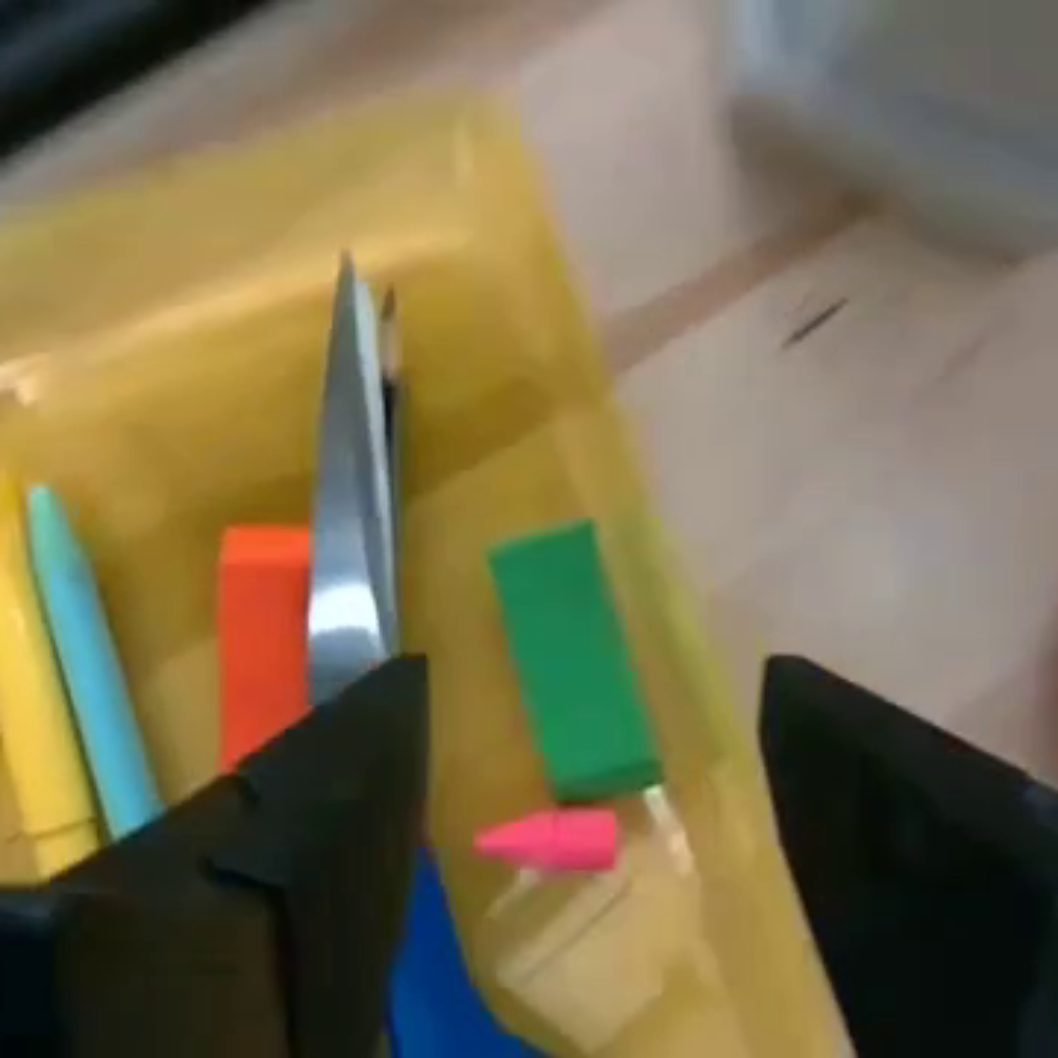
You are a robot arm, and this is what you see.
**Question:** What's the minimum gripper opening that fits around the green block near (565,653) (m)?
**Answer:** About 0.019 meters.

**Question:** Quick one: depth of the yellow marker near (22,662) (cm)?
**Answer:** About 15.7 centimeters.

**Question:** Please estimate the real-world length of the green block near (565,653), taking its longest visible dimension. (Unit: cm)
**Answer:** About 4.8 centimeters.

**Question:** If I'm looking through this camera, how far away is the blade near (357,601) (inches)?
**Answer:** About 6.0 inches.

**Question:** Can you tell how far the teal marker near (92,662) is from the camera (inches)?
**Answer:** About 6.2 inches.

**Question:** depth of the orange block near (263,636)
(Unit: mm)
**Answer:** About 160 millimeters.

